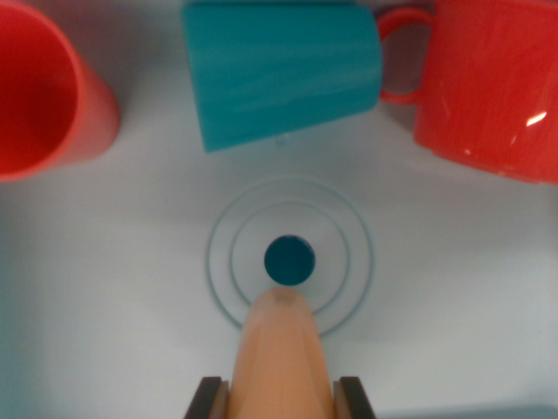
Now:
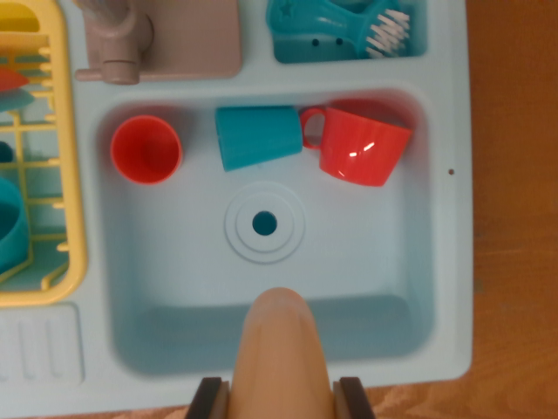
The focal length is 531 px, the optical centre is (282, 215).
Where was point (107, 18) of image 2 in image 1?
out of view
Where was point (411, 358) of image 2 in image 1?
out of view
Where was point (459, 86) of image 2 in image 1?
out of view
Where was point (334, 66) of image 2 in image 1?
out of view
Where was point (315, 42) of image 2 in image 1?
out of view
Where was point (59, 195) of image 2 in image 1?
out of view
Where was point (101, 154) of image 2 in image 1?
out of view
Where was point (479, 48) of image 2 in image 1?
out of view
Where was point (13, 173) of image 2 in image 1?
out of view
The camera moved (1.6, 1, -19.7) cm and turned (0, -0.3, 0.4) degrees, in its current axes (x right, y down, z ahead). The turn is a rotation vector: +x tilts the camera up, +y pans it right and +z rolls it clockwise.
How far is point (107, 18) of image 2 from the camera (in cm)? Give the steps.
Match in image 1: out of view, so can't triangulate
Estimated depth ≈ 23.9 cm
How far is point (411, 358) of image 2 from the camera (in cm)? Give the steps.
Match in image 1: out of view, so can't triangulate
Estimated depth ≈ 34.3 cm
